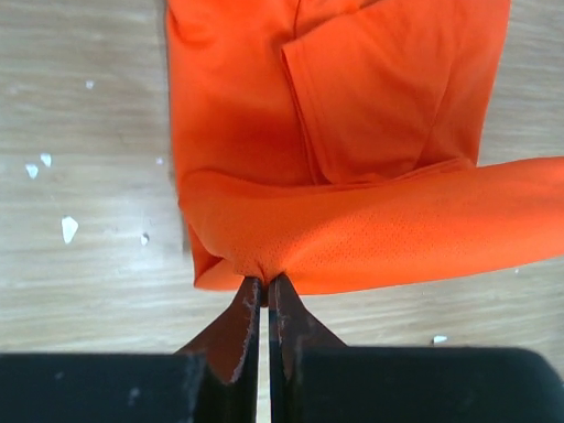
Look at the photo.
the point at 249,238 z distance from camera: 15.0 centimeters
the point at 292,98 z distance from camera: 29.8 centimeters
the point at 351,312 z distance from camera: 37.2 centimeters
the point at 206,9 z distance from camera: 25.5 centimeters
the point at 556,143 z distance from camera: 39.8 centimeters
